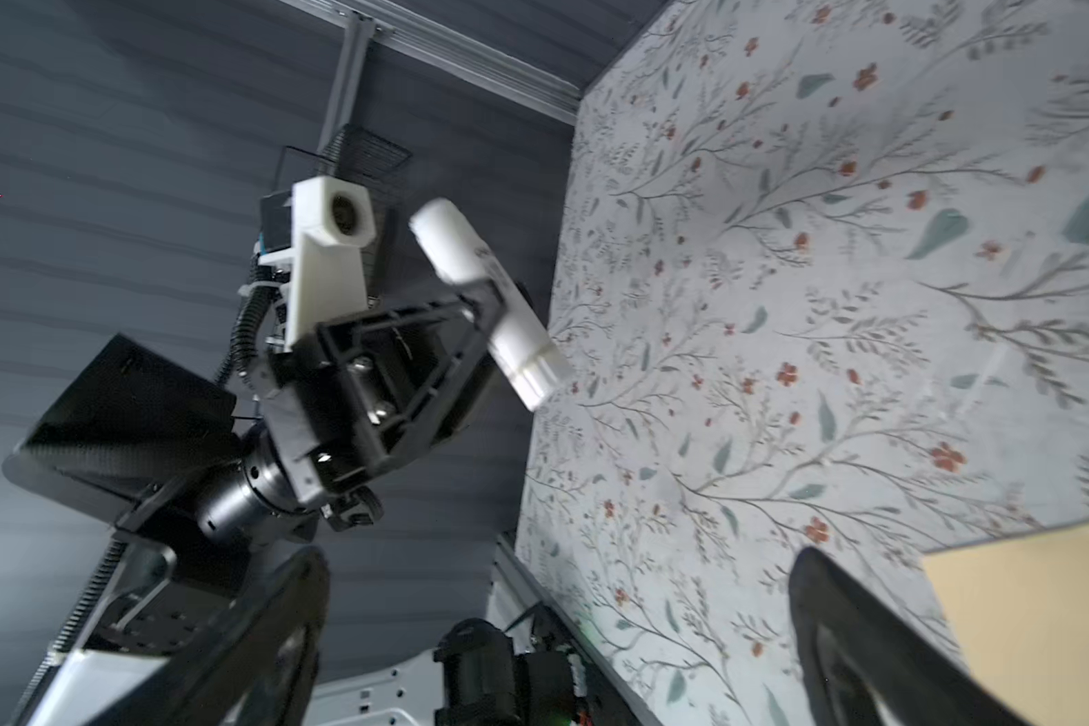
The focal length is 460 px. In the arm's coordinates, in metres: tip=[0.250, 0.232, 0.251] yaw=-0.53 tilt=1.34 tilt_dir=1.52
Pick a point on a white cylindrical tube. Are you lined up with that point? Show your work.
White cylindrical tube: at (535, 366)
Going straight down, the gripper lands at: (1083, 592)
Offset right in the picture ≈ -0.060 m
Offset up in the picture ≈ 0.074 m
Picture right, in the arm's axes = (cos(yaw), sin(yaw)) = (cos(-0.53), sin(-0.53)) = (0.863, -0.506)
Picture up, in the arm's axes = (-sin(yaw), cos(yaw)) = (0.506, 0.863)
Move = offset right * picture right + offset up * picture up = -0.060 * (0.863, -0.506) + 0.074 * (0.506, 0.863) = (-0.014, 0.094) m
New position = tip + move = (0.250, 0.232) + (-0.014, 0.094) = (0.236, 0.326) m
Length of the move = sqrt((-0.014)^2 + 0.094^2) = 0.095 m
Lined up (within 0.02 m)? 0.095 >= 0.02, so no
